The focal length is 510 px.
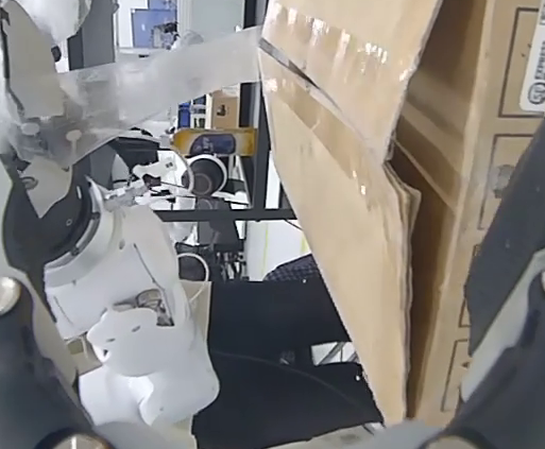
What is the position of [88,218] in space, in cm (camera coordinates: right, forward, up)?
(-11.9, 34.3, 0.1)

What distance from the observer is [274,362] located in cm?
113.8

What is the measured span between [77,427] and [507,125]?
13.8 cm

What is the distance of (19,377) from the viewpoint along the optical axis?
2.88 inches

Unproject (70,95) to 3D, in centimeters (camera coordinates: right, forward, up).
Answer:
(-10.7, 26.7, 6.4)

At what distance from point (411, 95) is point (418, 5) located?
0.134ft

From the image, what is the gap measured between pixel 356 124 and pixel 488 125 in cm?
5.5

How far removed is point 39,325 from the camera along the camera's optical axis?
0.275ft

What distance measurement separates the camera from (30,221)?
0.106 metres

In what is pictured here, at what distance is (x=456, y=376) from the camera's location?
0.200m

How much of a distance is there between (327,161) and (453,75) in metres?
0.094

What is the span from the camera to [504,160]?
0.161 meters

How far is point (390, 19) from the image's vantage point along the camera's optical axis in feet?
0.543

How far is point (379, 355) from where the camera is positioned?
218 millimetres

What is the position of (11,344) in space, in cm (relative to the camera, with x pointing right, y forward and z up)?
(-3.6, 7.6, -1.6)

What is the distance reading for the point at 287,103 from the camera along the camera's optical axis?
0.980ft

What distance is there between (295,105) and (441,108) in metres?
0.123

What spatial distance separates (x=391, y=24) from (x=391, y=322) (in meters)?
0.106
